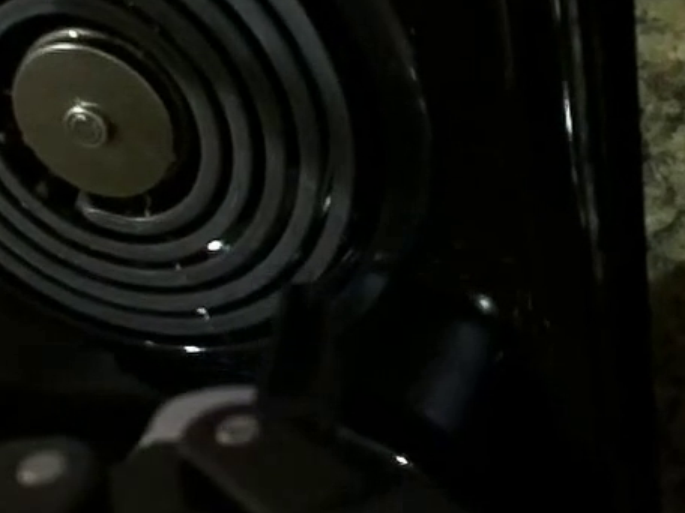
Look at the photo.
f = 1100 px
1. Determine whether the point at <226, 149> is located at a distance greater than 20in from the camera.
nope
2. camera to the point at <96, 291> distance pls
Tell me briefly.
I'd say 16.8in.
3. Depth estimate for the point at <675, 291>, please. Tell me briefly.
Depth: 16.6in.
